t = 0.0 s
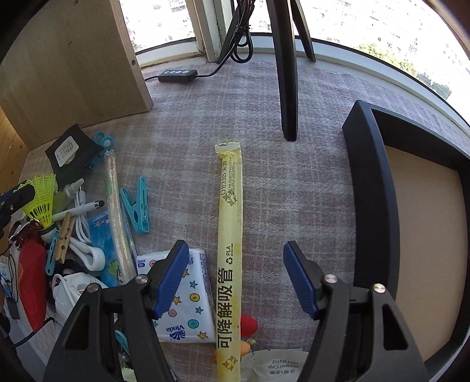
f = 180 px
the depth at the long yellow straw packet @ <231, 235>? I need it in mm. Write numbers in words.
one hundred thirty millimetres

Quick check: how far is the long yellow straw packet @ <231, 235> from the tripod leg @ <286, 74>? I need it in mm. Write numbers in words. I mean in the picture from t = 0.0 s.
one hundred forty-two millimetres

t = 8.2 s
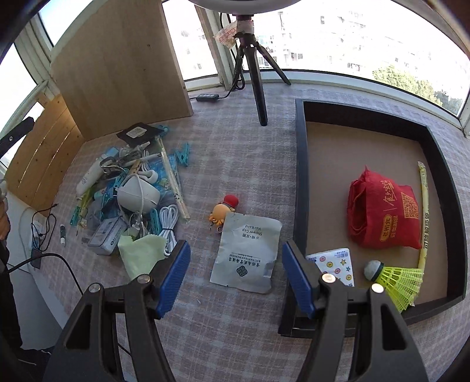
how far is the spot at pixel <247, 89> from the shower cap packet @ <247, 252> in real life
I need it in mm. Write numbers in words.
three hundred ninety-four millimetres

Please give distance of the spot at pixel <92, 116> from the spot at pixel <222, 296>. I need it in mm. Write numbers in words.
six hundred sixty-four millimetres

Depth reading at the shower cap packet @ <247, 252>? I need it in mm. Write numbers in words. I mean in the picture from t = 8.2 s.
two hundred twelve millimetres

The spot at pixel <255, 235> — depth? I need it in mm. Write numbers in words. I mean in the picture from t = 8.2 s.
two hundred twenty-five millimetres

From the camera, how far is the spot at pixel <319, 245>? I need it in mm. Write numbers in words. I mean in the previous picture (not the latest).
one hundred thirty-six millimetres

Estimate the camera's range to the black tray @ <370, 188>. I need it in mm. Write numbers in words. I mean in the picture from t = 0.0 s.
one hundred seventeen millimetres

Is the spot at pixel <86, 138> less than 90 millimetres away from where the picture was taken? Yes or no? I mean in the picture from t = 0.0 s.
no

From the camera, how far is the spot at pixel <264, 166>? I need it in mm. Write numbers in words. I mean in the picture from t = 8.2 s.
two hundred eighty-one millimetres

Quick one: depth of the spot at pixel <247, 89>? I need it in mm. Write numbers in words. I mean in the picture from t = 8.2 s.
four hundred eight millimetres

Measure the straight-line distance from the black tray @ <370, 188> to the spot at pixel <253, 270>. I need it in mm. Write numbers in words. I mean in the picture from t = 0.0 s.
one hundred seventeen millimetres

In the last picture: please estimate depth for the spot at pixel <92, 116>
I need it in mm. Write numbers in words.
four hundred thirty-four millimetres

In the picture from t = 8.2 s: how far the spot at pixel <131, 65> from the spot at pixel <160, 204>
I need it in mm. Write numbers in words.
three hundred fifty-one millimetres

